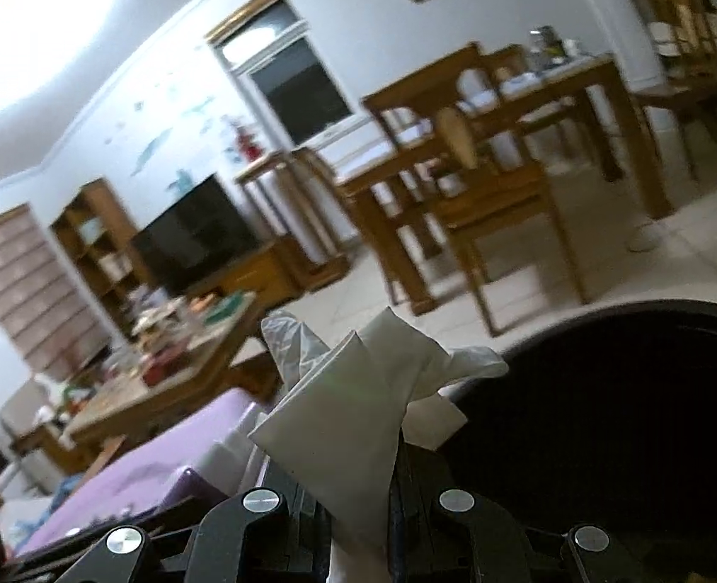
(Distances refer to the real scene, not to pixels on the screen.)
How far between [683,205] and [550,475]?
201.3 cm

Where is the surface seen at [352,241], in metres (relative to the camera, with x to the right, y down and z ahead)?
(-0.048, -0.427, 3.768)

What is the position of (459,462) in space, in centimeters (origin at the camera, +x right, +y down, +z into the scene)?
(7.4, 12.4, 29.6)

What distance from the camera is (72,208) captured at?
12.219ft

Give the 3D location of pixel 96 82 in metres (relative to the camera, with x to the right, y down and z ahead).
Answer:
(-2.481, -2.042, 3.308)

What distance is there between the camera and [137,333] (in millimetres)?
2487

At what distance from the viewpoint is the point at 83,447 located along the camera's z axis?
233.1cm

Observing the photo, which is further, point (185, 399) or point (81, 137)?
point (81, 137)

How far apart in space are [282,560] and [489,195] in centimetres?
162.4

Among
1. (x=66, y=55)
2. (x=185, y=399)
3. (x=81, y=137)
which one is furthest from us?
(x=81, y=137)

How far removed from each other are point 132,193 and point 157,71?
4.103ft

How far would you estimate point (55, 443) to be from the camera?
2384 mm

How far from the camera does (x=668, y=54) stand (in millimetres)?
2045

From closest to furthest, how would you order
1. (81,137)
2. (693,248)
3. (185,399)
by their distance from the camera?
(693,248)
(185,399)
(81,137)

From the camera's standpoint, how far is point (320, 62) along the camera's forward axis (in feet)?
10.687

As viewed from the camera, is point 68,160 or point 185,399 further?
point 68,160

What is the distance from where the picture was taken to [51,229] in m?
3.830

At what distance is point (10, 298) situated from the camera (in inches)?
124.79

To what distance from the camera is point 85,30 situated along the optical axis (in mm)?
2554

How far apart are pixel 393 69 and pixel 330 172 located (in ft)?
4.654

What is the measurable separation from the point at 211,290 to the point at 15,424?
6.960ft

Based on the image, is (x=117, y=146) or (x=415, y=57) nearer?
(x=415, y=57)

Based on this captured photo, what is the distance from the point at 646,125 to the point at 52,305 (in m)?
5.119
